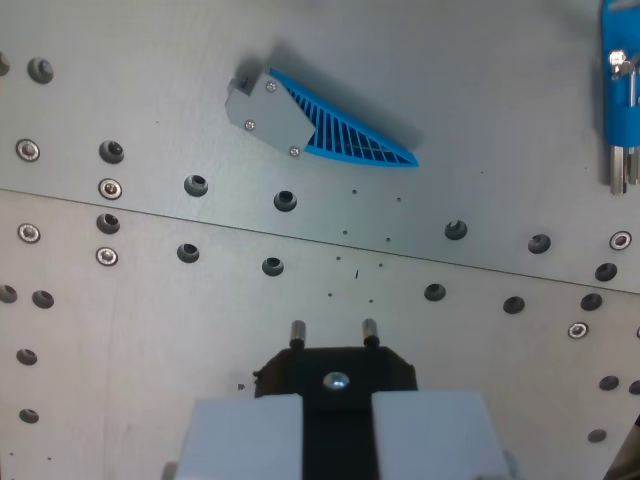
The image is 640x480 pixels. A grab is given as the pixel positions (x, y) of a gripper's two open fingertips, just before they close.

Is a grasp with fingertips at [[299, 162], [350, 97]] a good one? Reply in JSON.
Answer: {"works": true}

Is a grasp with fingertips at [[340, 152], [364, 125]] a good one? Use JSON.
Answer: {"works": false, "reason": "too_narrow"}

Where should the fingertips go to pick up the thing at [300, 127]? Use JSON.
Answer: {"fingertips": [[300, 163], [343, 90]]}

